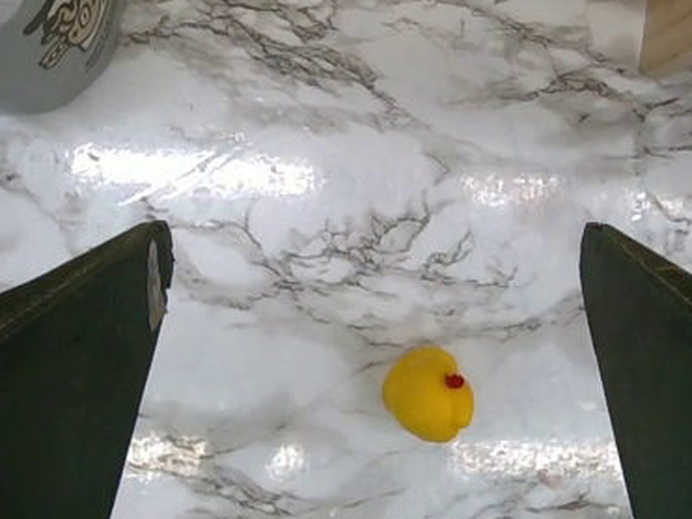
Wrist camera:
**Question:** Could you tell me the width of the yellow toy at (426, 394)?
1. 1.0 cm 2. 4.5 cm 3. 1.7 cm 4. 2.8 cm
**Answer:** 2

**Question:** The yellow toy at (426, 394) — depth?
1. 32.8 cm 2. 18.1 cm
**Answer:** 1

